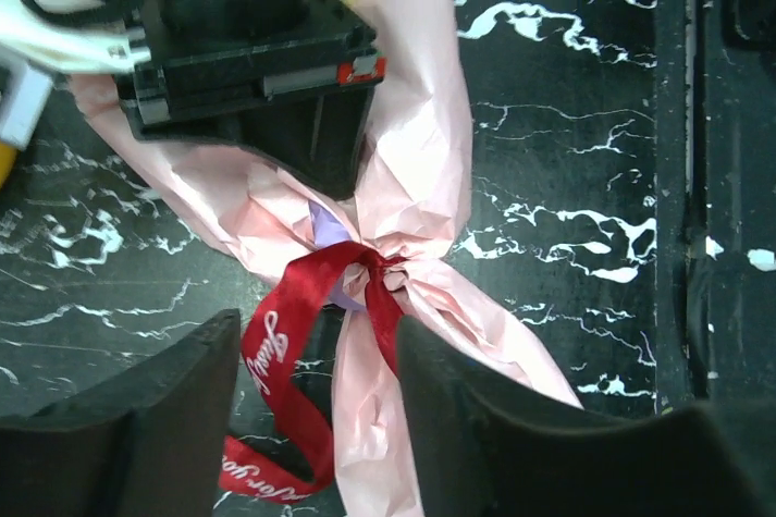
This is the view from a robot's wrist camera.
the pink paper at 234,196 side relative to gripper (left/right):
Left.
camera depth of the red ribbon at 275,336:
8 inches.
left or right the red ribbon at 275,336:
Left.
